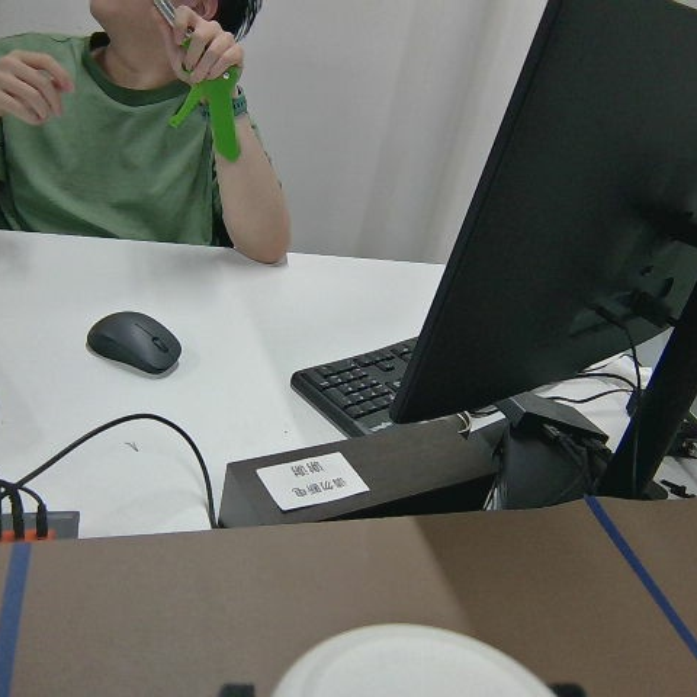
Q1. If an object sitting exactly at the photo's centre swapped places with the green shirt at <105, 170>, which way would the green shirt at <105, 170> move, right or left?
A1. right

Q2. Which of the black monitor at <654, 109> or the mouse could be slid left, as the camera sees it, without getting any closer to the other?
A2. the mouse

Q3. In a swap of the mouse and the black monitor, is the black monitor's trip across the image toward the right or left?
A3. left

Q4. In a nearest-first ordering of the black monitor and the mouse by distance from the camera, would placing the mouse second be wrong or correct?
A4. correct

Q5. A graduated filter darkens the photo progressively toward its bottom edge. Which of the black monitor or the mouse gets darkened more?
A5. the mouse

Q6. A laser rangefinder at the camera fires one pulse that strikes both the mouse and the black monitor. Does the reflection off the mouse come back earlier?
A6. no

